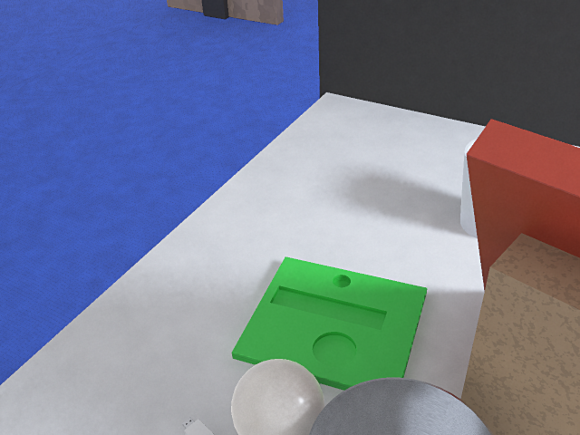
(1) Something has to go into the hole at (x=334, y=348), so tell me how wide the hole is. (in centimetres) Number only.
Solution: 4
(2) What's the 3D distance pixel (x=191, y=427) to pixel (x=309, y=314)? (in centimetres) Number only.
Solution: 14
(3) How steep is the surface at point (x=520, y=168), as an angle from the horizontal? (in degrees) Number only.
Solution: 24
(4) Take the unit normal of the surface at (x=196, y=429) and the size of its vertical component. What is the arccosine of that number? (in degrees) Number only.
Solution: 1
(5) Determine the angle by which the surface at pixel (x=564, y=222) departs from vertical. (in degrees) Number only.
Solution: 24
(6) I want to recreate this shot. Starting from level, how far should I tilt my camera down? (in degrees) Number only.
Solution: 38
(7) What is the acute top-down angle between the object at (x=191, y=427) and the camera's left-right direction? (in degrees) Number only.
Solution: 45
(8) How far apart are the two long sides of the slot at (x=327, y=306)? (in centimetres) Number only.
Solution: 2
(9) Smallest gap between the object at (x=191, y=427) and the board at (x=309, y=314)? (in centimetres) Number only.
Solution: 6
